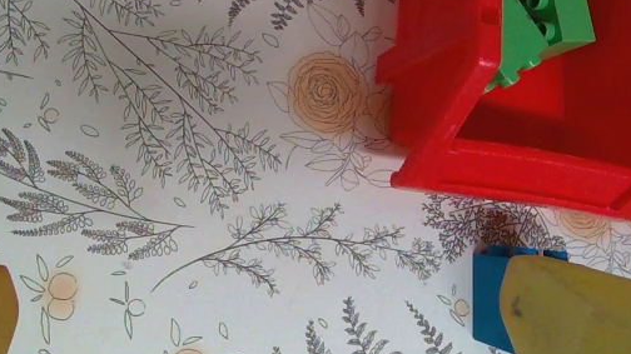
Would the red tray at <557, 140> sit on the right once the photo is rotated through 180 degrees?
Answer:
no
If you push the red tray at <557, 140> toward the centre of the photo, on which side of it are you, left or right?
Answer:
right
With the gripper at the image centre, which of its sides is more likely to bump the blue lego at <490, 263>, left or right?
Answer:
right
